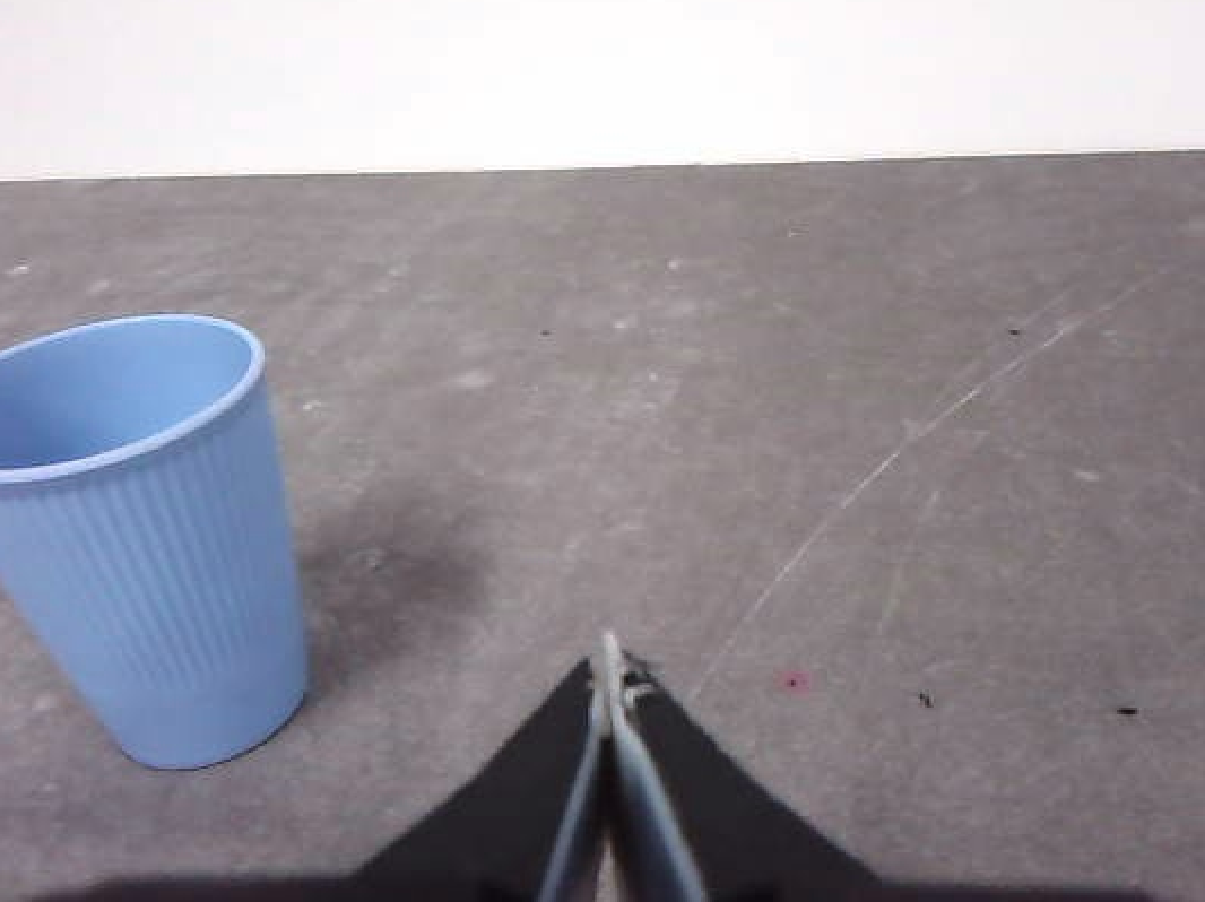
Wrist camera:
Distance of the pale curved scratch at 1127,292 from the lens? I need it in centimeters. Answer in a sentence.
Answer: Relative to the camera, the pale curved scratch at 1127,292 sits at a depth of 49.5 cm.
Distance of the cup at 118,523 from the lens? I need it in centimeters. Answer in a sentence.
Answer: Relative to the camera, the cup at 118,523 sits at a depth of 23.4 cm.
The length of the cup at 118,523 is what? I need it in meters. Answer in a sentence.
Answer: Measured along its longest side, the cup at 118,523 is about 0.124 m.
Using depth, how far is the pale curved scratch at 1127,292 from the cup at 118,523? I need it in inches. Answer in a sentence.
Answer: The distance from the pale curved scratch at 1127,292 to the cup at 118,523 is 18.0 in.
